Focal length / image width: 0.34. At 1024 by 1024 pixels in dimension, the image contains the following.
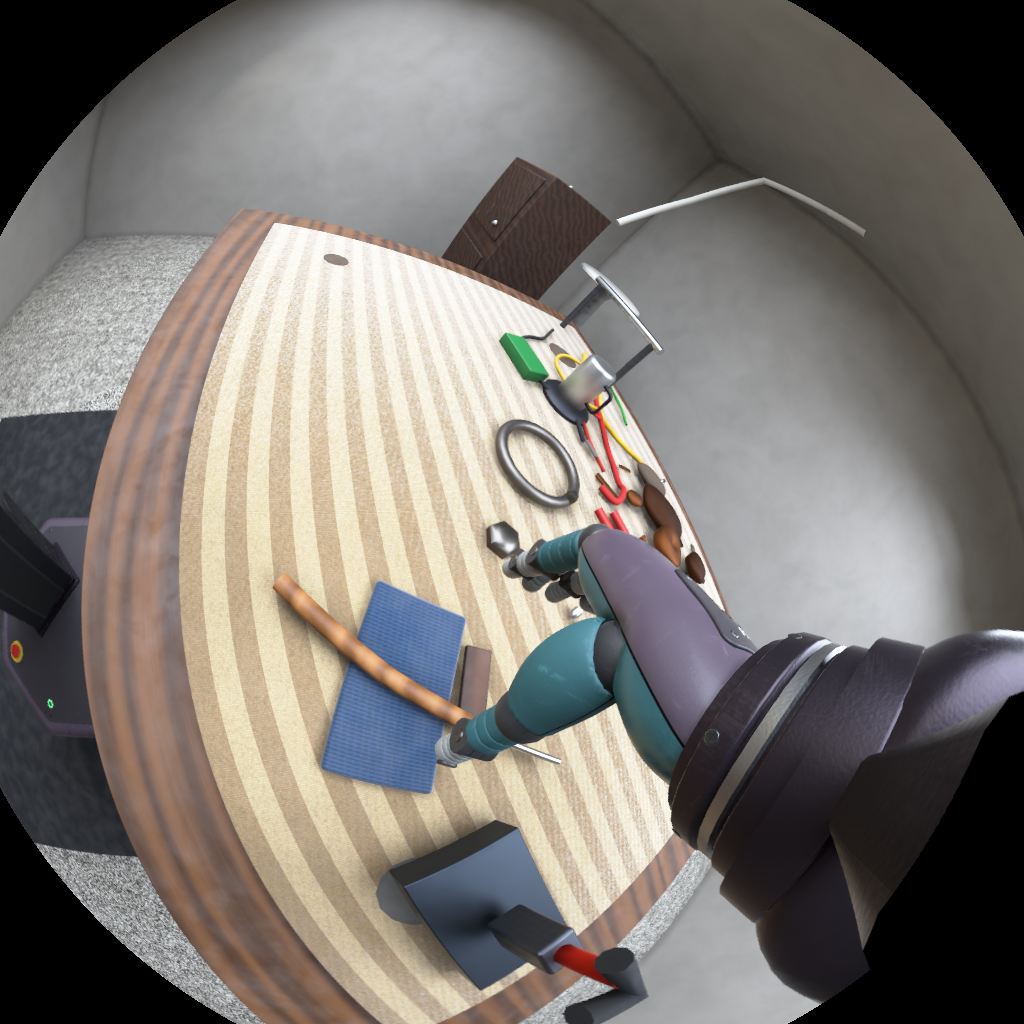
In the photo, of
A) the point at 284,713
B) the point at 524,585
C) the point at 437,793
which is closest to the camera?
the point at 524,585

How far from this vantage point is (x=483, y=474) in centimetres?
57.2

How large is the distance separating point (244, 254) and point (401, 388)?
556mm

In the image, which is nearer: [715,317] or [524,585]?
[524,585]

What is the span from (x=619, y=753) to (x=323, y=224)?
1.479 metres

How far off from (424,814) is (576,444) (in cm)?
77.2

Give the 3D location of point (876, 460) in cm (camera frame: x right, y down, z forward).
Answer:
(216.5, -30.6, 125.4)

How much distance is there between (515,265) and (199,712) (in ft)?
5.984

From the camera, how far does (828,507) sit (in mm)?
1524

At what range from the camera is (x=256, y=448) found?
348 mm

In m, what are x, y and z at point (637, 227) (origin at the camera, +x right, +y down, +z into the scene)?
(1.138, -2.580, 2.299)

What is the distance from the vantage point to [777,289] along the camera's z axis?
1.584m

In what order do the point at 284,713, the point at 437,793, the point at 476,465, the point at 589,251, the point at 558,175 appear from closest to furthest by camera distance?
the point at 284,713 < the point at 437,793 < the point at 476,465 < the point at 558,175 < the point at 589,251

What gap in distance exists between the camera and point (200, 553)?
259 millimetres

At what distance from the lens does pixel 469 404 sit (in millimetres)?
642

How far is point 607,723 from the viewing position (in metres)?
0.469

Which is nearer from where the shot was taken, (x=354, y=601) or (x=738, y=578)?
(x=354, y=601)

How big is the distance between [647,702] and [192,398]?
56.2 centimetres

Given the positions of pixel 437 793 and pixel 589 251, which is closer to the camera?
pixel 437 793

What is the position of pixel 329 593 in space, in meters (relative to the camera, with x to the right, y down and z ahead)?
(-0.197, 0.088, 0.336)

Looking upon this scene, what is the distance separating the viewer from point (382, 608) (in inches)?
13.96

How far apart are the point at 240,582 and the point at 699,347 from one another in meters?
2.782

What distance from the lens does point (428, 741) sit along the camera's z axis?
0.307 meters
